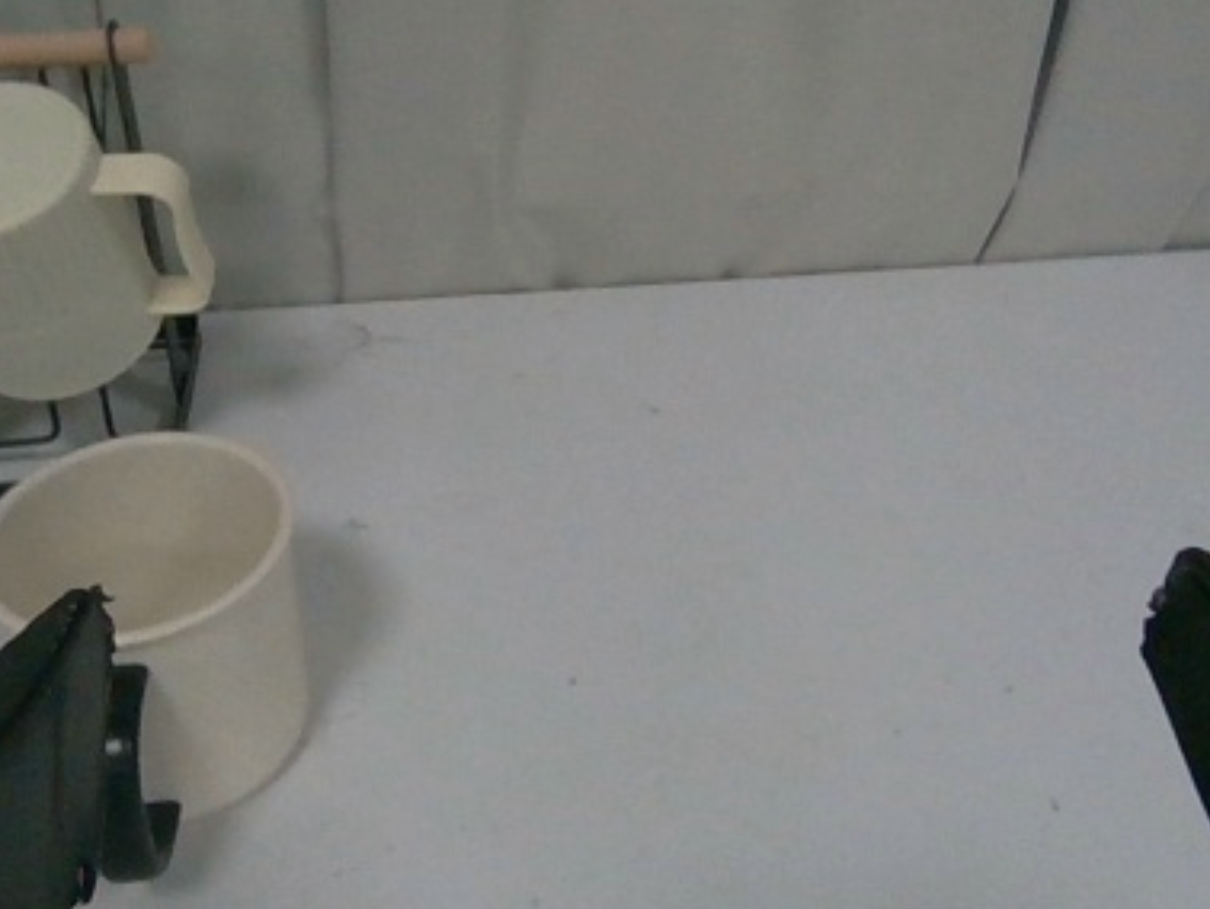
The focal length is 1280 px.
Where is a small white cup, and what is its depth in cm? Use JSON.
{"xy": [171, 520], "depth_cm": 43.0}
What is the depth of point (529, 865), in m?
0.377
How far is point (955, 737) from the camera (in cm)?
41.6
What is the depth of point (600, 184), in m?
0.626
